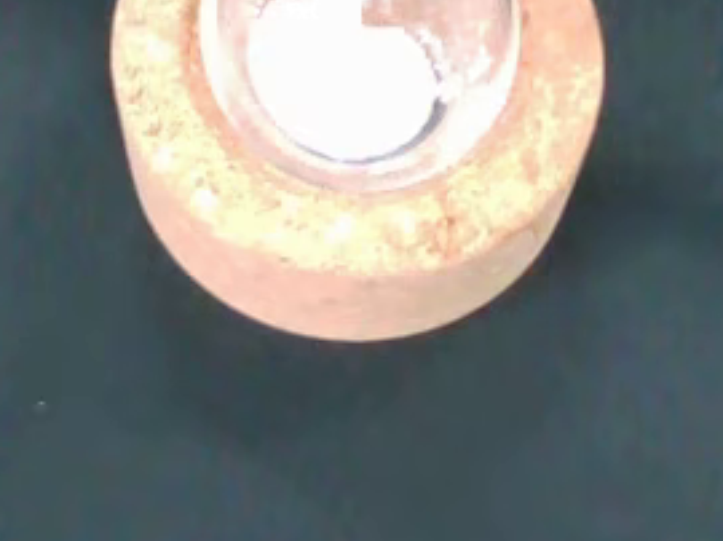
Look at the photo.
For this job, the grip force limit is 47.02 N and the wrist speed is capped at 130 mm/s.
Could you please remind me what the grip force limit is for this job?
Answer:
The grip force limit for this job is 47.02 N.
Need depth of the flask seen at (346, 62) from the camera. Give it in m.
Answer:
roughly 0.247 metres
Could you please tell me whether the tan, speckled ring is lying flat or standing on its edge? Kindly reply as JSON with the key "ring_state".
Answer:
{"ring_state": "lying flat"}
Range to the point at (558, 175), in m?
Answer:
roughly 0.258 metres
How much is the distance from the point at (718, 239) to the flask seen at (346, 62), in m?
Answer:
roughly 0.081 metres
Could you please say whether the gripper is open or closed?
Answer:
I'm sorry, but no gripper fingers are visible in this photo, so I can't tell whether it is open or closed.
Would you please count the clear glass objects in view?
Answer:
There is one clear glass object in view.
